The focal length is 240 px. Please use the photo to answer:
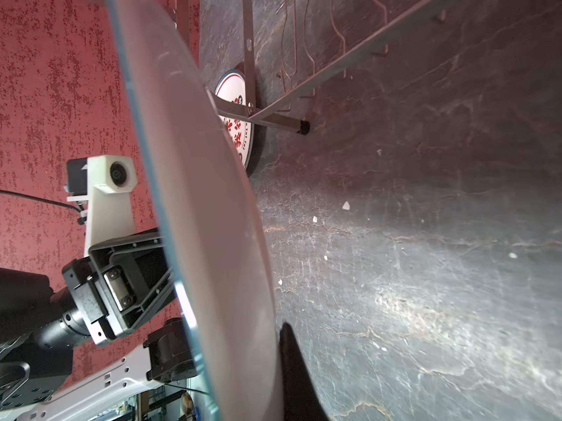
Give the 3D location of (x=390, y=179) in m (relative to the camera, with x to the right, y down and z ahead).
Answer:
(0.095, -0.026, 0.215)

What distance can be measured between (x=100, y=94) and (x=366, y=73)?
0.614 meters

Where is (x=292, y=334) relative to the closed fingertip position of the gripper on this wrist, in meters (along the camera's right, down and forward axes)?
(0.009, -0.007, -0.008)

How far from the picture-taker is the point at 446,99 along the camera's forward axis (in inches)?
7.05

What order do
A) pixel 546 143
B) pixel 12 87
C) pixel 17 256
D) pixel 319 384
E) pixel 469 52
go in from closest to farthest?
1. pixel 546 143
2. pixel 469 52
3. pixel 319 384
4. pixel 12 87
5. pixel 17 256

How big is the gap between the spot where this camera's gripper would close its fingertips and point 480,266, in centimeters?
15.8

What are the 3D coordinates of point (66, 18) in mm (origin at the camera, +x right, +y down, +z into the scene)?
(-473, -394, 483)

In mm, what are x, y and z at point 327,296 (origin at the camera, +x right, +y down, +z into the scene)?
(53, 93, 281)

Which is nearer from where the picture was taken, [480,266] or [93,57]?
[480,266]

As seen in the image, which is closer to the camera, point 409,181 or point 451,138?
point 451,138

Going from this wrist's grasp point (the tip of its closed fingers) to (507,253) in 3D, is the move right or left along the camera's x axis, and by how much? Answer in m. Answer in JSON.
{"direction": "right", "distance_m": 0.147}

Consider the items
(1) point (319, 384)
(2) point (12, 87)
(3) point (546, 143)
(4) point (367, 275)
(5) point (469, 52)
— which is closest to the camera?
(3) point (546, 143)

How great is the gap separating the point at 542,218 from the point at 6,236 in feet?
2.653

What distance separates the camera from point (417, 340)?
0.203m

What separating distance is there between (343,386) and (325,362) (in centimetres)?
2.8

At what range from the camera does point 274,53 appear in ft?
1.122

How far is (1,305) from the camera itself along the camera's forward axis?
0.172m

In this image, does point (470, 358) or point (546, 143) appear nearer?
point (546, 143)

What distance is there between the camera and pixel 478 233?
16.9cm

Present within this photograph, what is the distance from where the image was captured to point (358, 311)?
248mm

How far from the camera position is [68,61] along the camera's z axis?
0.494 m

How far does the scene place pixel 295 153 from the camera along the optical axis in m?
0.314

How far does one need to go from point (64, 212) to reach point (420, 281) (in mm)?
701

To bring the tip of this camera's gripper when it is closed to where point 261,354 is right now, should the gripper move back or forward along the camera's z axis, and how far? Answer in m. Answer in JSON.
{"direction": "back", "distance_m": 0.030}

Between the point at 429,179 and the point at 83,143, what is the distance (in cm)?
68.5

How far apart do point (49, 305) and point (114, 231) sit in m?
0.084

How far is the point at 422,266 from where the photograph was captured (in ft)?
0.648
